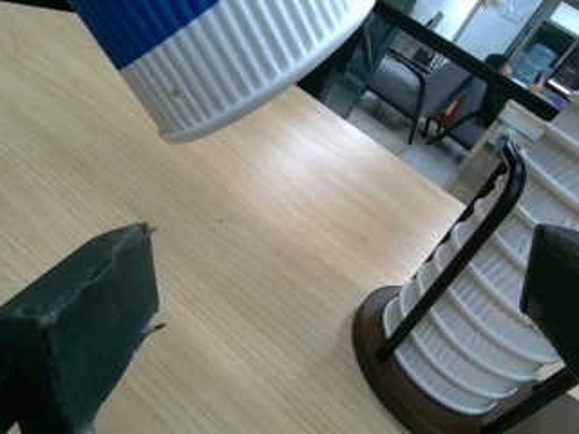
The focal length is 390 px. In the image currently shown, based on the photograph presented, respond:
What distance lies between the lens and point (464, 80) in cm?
312.8

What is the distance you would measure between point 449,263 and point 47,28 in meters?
0.392

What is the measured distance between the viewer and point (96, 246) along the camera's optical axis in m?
0.076

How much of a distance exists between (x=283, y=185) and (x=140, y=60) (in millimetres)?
234

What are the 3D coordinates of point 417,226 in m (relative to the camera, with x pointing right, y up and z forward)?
(0.127, -0.010, 0.387)

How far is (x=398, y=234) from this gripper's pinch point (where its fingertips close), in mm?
260

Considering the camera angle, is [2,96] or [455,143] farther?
[455,143]

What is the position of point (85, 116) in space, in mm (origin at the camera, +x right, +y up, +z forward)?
(-141, 70, 278)

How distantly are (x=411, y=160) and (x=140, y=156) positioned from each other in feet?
9.488

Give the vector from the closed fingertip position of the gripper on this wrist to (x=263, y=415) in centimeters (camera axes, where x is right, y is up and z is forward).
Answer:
(-2.5, -7.7, 5.3)

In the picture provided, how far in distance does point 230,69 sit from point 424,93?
10.986 feet

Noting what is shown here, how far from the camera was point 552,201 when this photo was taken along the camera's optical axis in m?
0.152

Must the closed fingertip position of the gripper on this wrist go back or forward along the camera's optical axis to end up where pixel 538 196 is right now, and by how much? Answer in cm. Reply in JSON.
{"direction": "forward", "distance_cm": 4.5}

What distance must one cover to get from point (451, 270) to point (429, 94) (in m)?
3.409

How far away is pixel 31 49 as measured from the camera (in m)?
0.316

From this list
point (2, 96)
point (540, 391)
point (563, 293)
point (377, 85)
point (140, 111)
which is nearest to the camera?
point (563, 293)

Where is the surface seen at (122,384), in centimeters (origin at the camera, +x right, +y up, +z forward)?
(-6.3, -6.3, 15.0)

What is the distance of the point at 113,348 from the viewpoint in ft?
0.237

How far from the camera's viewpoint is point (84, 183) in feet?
0.740

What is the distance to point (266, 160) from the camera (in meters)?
0.352

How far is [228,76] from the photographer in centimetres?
9.4

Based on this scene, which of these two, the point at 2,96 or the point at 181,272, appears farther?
the point at 2,96

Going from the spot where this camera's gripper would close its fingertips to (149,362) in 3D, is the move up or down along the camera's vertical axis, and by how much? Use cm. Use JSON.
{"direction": "down", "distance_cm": 5.2}

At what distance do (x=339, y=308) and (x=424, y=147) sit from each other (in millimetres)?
3435

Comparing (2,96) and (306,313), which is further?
(2,96)

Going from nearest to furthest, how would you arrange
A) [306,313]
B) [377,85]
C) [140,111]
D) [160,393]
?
[160,393] → [306,313] → [140,111] → [377,85]

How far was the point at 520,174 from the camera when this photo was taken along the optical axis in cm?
15.4
